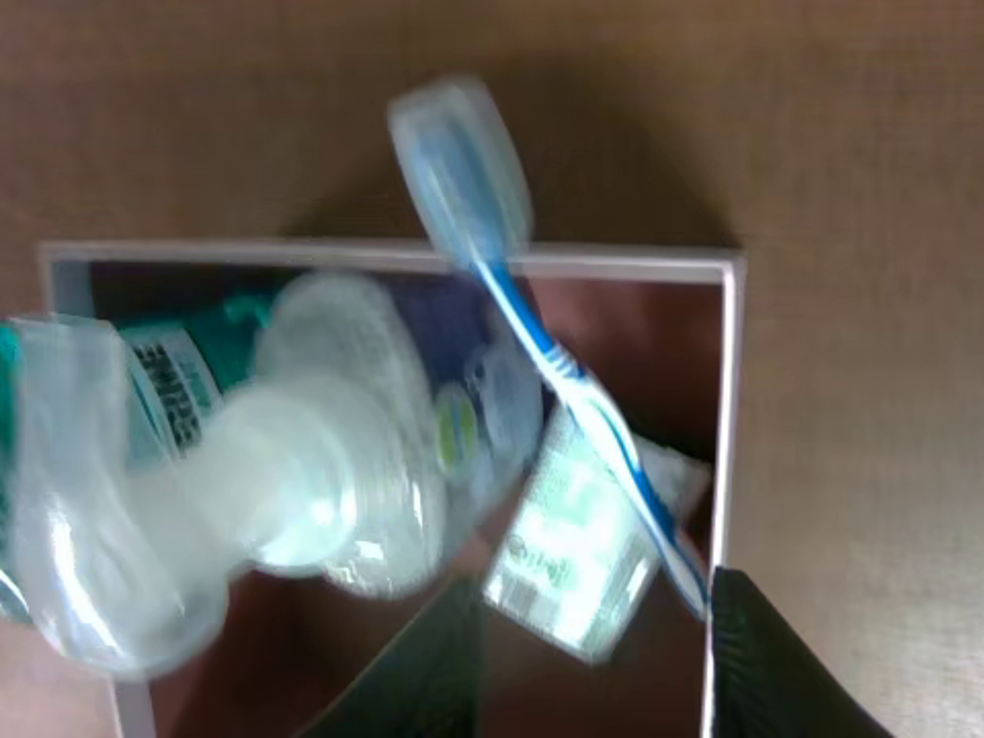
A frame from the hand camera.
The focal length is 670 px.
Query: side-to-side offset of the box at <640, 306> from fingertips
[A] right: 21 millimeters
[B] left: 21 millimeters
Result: [A] right: 21 millimeters
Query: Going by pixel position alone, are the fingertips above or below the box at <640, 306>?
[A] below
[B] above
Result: [A] below
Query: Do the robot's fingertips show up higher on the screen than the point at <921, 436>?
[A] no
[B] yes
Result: [A] no
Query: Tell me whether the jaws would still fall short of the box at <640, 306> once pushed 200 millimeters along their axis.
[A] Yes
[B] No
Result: [B] No
